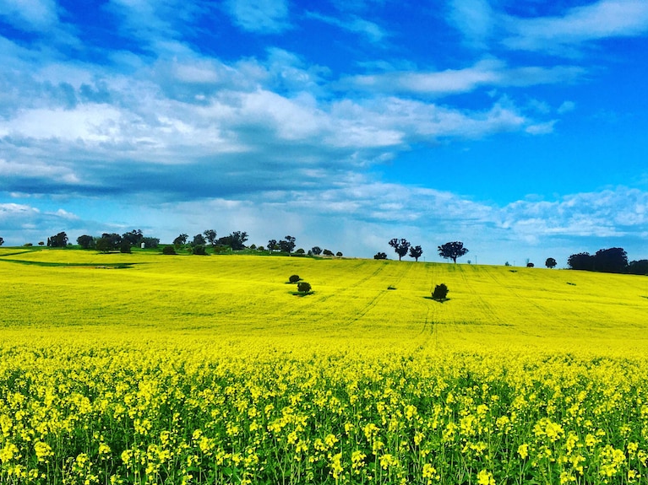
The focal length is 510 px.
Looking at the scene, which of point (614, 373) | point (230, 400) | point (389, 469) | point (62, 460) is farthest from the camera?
point (614, 373)

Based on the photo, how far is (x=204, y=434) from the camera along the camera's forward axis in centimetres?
1170

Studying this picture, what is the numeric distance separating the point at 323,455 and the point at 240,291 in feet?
196

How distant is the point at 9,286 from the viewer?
194 feet

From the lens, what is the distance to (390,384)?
16913mm

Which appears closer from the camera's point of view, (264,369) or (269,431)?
(269,431)

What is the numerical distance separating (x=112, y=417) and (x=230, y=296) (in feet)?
162

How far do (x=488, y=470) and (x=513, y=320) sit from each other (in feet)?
170

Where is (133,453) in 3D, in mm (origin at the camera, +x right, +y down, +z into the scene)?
(-3698, 4094, 9927)

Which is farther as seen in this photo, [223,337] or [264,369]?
[223,337]

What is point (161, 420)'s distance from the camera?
44.0 ft

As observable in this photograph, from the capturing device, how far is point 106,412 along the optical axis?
13.6m

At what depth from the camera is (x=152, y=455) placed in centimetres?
941

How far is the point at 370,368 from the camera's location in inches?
868

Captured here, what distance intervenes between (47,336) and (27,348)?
8296 millimetres

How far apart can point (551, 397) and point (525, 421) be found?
3.81 meters

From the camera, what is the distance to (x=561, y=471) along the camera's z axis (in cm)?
850

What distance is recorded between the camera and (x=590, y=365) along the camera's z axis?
27841 mm

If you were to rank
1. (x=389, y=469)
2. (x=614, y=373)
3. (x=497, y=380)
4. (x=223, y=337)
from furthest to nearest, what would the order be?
(x=223, y=337)
(x=614, y=373)
(x=497, y=380)
(x=389, y=469)

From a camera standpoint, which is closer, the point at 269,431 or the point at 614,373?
the point at 269,431

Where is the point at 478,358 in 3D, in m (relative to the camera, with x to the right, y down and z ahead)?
(8.41, 6.36, 28.11)

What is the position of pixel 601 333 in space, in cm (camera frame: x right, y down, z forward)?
(2850, 941, 5328)

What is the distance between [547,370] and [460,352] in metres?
7.73
